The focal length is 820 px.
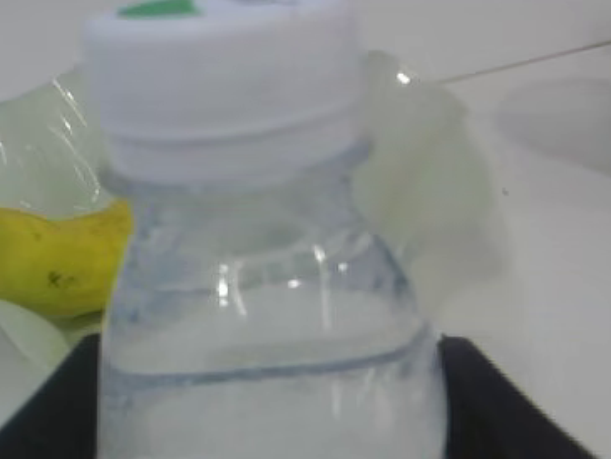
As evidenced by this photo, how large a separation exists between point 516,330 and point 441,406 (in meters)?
0.203

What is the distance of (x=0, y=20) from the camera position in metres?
0.594

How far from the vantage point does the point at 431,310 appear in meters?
0.315

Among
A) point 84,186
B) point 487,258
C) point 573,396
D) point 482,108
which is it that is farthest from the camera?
point 482,108

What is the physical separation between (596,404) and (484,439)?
0.198 meters

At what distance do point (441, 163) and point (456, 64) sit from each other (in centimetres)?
18.5

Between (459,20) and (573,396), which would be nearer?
(573,396)

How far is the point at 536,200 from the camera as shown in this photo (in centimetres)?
36.7

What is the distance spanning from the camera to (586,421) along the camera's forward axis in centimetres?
27.0

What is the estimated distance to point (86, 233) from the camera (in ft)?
0.973

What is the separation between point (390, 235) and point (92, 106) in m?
0.151

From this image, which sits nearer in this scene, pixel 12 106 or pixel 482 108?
pixel 12 106

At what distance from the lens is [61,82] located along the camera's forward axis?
37.2 cm

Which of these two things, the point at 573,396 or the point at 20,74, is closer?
the point at 573,396

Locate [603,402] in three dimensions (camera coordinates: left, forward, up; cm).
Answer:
(-9.5, 27.6, -5.5)

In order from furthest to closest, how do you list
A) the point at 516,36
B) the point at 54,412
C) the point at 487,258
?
the point at 516,36, the point at 487,258, the point at 54,412

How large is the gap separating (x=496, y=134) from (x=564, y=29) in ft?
0.457

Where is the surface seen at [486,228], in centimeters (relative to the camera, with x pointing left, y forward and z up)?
(-7.6, 35.3, 0.1)

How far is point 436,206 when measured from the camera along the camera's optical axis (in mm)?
304

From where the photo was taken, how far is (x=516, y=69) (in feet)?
1.541

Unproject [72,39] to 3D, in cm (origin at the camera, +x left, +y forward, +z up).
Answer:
(16.1, 55.7, 13.2)

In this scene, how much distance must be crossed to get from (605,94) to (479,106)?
0.212ft

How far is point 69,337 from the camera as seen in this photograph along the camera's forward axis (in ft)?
1.000
